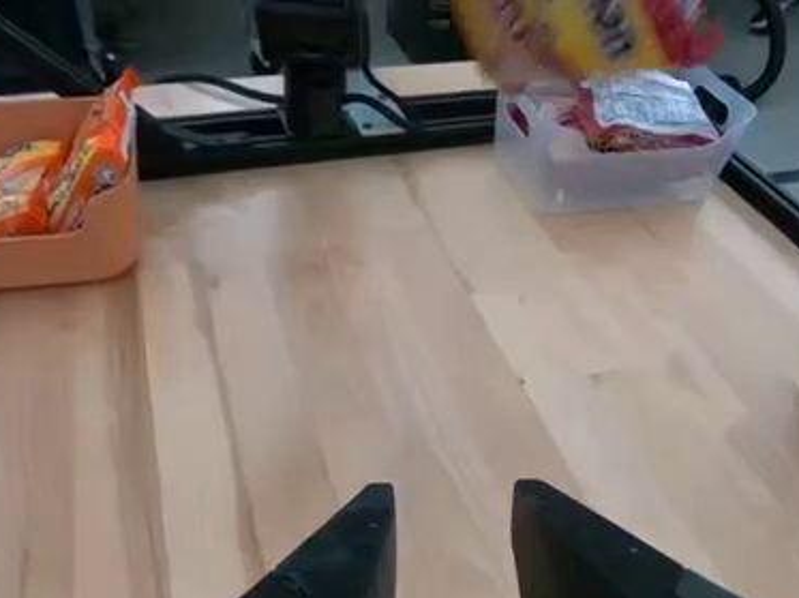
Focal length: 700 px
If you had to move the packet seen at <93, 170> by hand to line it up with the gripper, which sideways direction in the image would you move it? Right.
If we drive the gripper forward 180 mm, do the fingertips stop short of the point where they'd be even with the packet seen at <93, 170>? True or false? True.
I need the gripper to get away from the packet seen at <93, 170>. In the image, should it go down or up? Down.
